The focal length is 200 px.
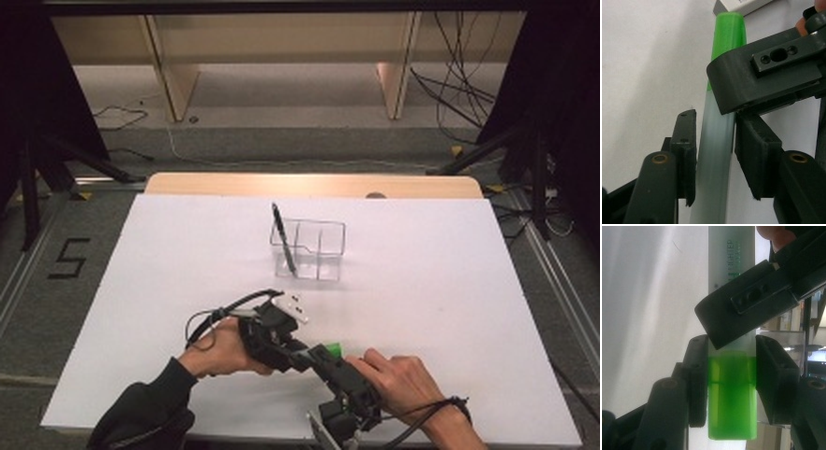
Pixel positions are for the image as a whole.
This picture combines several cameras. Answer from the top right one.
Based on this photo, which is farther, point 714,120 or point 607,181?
point 607,181

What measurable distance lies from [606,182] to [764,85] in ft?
0.388

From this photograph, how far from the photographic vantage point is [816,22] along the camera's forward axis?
7.3cm

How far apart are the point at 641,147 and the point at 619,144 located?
16 millimetres

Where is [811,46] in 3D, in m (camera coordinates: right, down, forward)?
(0.033, -0.022, 0.071)

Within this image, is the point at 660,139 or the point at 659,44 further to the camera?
the point at 659,44

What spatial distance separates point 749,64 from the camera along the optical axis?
77 mm

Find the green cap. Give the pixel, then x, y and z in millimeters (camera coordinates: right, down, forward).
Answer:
(728, 42), at (7, -34, 98)

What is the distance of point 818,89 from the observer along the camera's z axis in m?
0.107

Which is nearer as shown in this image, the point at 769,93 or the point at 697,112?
the point at 769,93

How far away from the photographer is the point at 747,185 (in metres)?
0.154

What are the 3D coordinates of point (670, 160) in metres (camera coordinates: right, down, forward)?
(-0.015, 0.016, 0.067)

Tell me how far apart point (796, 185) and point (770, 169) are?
0.58 inches

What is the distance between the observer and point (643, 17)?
0.168m

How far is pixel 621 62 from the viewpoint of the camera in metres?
0.152

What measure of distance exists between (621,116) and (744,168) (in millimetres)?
99

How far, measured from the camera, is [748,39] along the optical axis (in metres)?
0.192

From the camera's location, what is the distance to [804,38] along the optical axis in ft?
0.237
